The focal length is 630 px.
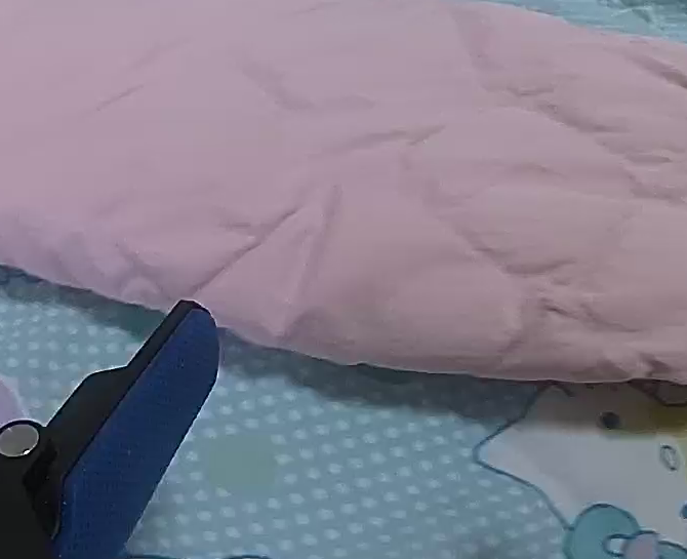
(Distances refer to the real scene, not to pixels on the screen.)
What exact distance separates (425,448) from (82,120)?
0.500ft

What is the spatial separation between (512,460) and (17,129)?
19.4 cm

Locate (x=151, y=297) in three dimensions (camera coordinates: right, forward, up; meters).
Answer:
(-0.058, 0.185, -0.007)

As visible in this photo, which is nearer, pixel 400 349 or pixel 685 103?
pixel 400 349

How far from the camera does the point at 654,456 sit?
19.2 cm

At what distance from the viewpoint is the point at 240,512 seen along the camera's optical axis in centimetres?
17.9

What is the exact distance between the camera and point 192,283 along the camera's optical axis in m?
0.183

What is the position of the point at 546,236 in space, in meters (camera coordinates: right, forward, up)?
(0.062, 0.188, 0.012)

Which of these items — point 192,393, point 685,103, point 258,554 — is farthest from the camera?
point 685,103

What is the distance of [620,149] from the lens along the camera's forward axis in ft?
0.697

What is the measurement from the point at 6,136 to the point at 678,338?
227 mm

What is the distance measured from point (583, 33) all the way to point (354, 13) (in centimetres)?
10.6

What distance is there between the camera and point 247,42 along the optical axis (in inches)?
8.77

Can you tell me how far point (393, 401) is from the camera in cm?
20.0

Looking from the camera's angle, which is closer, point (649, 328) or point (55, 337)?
point (649, 328)

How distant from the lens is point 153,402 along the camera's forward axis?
0.098 m

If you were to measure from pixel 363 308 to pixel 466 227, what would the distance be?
40 mm

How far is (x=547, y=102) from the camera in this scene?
22.4 centimetres

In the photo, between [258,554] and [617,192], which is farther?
[617,192]

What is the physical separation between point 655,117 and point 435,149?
9.9 centimetres

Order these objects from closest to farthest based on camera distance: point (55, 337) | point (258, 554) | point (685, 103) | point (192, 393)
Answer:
1. point (192, 393)
2. point (258, 554)
3. point (55, 337)
4. point (685, 103)

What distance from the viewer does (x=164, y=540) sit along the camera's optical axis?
17.1 centimetres

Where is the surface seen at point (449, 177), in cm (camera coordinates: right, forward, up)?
(3.4, 19.6, 3.2)
